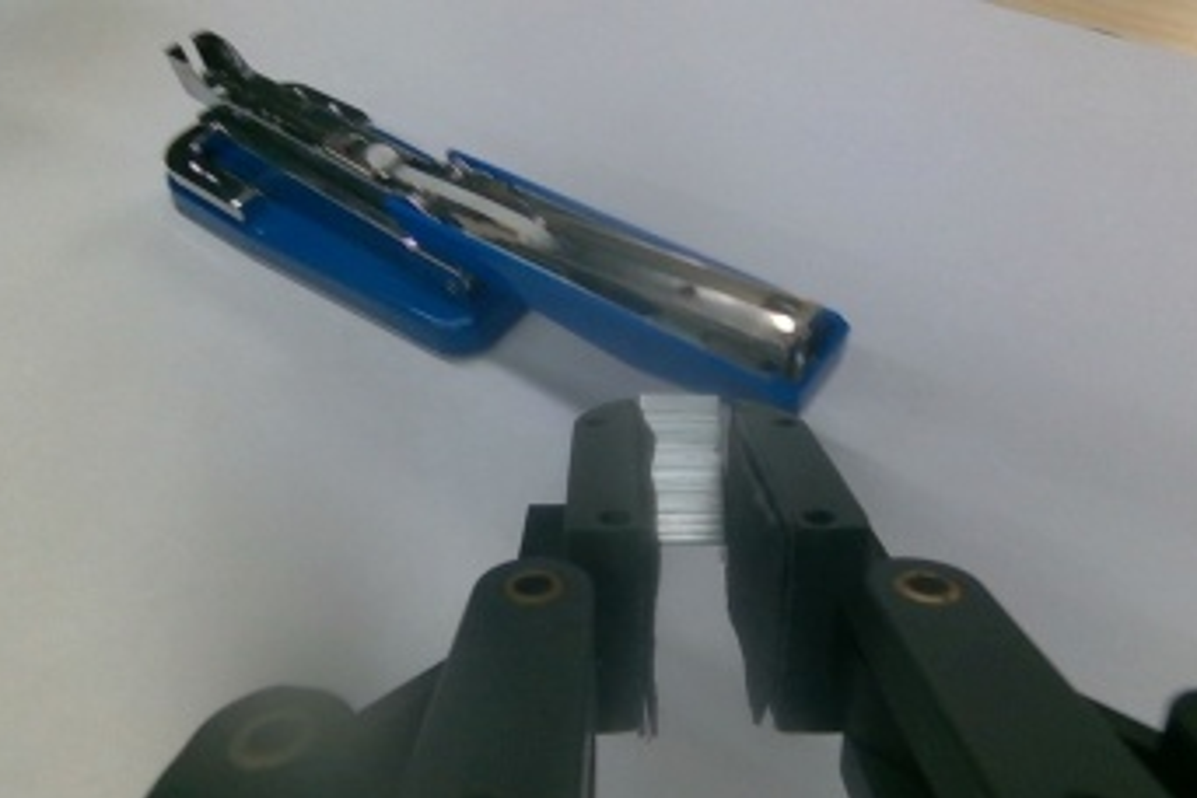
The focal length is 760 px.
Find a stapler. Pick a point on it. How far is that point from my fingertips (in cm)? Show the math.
Where the fingertips would meet: pixel (675, 463), depth ≈ 11.2 cm
Stapler: pixel (505, 264), depth ≈ 17.5 cm
Forward = object depth − fingertip depth = 17.5 − 11.2 = 6.3 cm
Right of the fingertips ≈ -3.4 cm
Down from the fingertips ≈ -4.2 cm
Total distance = √(forward² + right² + down²) = √(6.3² + (-3.4)² + (-4.2)²) = 8.3 cm
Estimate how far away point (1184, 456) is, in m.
0.168
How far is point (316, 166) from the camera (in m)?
0.204
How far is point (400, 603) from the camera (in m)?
0.159
